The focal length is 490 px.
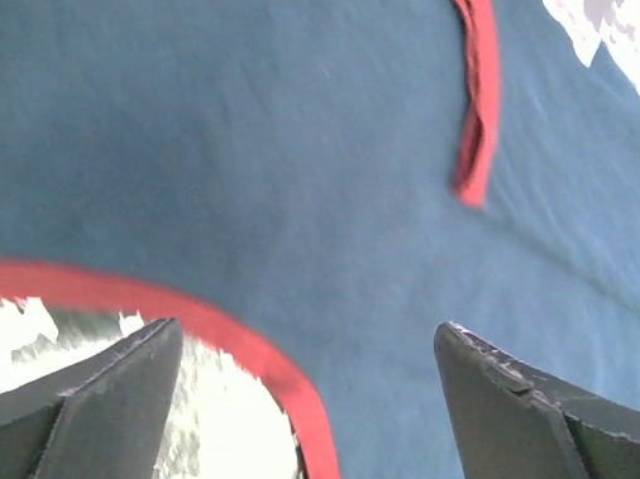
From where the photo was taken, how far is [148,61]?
0.192 metres

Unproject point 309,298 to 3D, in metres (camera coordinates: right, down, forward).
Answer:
(-0.005, 0.029, 0.239)

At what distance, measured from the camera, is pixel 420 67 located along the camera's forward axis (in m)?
0.261

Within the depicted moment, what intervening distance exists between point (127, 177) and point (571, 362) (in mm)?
334

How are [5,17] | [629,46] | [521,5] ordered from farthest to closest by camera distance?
1. [629,46]
2. [521,5]
3. [5,17]

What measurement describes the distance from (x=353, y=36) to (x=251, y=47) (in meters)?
0.054

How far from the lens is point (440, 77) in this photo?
0.269 metres

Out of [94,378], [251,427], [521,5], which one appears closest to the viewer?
[94,378]

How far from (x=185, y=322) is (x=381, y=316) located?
0.107 meters

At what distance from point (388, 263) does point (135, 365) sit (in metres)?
0.174

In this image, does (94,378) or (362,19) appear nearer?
(94,378)

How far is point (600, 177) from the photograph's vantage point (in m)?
0.355

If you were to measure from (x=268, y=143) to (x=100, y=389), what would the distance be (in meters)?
0.150

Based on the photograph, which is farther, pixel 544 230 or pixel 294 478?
pixel 544 230

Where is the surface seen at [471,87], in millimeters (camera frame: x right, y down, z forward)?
(83, -83, 277)

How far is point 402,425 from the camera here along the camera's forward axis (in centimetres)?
28.1

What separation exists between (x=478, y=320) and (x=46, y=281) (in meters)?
0.238

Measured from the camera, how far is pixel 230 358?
0.728 feet

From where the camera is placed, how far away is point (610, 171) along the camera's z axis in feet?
1.182

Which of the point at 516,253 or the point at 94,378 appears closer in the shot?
the point at 94,378

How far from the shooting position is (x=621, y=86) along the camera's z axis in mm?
356

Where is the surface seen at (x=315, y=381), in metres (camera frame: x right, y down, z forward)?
(-0.002, 0.072, 0.246)

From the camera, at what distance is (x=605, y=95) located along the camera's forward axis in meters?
0.347
